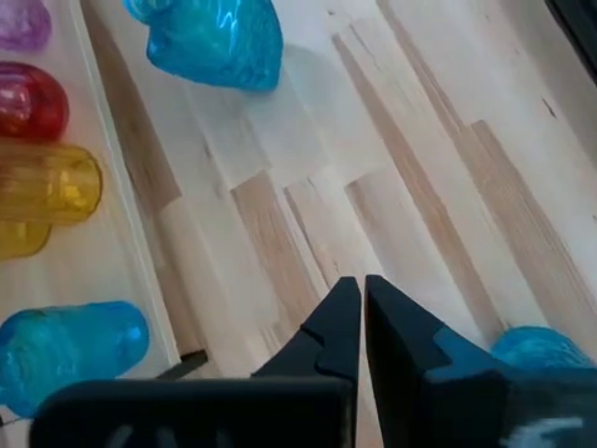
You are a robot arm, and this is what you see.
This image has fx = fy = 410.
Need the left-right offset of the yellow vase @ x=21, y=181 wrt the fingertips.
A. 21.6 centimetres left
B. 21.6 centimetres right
A
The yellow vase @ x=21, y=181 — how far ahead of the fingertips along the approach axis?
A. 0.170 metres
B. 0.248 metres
A
